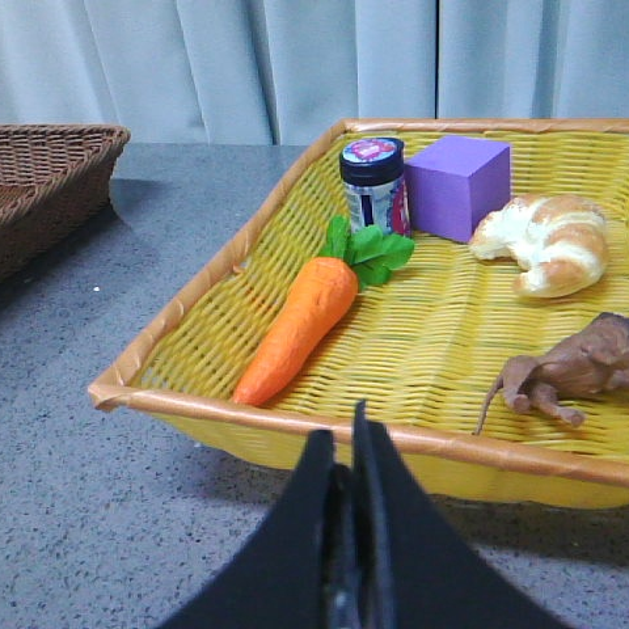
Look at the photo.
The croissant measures 97 mm across.
